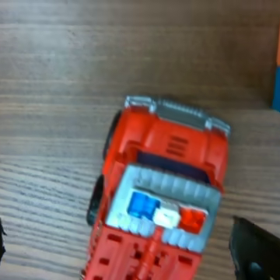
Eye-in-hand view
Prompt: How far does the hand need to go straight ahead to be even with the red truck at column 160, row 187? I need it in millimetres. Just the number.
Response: 8

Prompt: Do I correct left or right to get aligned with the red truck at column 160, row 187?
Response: right

